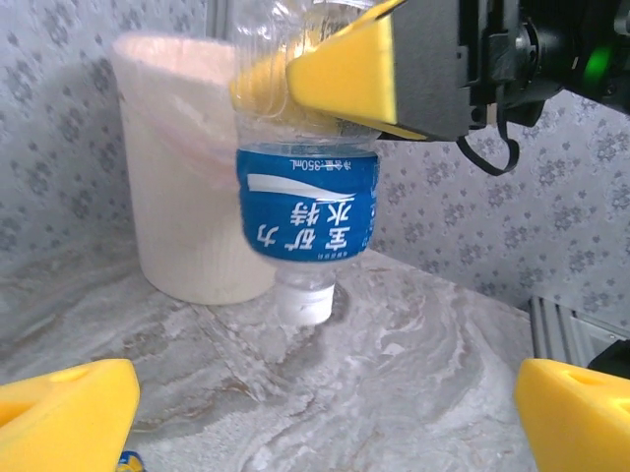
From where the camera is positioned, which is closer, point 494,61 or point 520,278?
point 494,61

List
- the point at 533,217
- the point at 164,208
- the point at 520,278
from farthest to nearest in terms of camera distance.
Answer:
the point at 520,278
the point at 533,217
the point at 164,208

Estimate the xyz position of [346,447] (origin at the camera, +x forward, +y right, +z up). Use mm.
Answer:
(403, 27, -222)

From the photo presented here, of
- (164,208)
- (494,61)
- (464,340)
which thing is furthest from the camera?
(464,340)

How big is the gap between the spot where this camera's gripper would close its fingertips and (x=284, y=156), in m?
0.093

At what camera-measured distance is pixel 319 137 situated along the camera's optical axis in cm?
15.7

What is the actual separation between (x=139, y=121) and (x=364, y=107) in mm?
338

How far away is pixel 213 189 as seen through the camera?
0.416 m

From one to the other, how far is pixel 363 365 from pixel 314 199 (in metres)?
0.393

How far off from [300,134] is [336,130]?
0.048 feet

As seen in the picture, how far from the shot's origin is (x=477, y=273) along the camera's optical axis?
0.758 m

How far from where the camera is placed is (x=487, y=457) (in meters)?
0.427

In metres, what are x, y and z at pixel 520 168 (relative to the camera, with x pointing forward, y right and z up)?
(0.647, 0.338, 0.115)

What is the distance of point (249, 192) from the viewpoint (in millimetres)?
168

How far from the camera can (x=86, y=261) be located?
555 mm

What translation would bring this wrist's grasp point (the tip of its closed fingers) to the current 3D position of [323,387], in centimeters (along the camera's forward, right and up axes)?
(36.7, 0.3, -14.6)

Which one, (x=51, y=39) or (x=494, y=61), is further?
(x=51, y=39)

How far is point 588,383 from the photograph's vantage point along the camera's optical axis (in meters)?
0.077

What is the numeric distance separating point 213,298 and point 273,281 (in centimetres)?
9.2

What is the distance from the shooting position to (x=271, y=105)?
0.154 meters

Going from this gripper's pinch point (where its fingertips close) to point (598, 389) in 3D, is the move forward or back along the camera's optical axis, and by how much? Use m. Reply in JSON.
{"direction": "back", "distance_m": 0.020}

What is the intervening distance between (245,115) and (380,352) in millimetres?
438

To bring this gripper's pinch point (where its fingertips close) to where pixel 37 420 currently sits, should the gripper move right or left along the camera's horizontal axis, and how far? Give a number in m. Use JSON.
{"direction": "left", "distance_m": 0.048}

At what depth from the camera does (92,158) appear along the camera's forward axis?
23.58 inches

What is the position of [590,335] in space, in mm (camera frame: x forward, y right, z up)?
(655, 463, -170)

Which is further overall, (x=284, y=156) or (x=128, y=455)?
(x=128, y=455)

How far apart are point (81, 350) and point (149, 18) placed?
1.646 ft
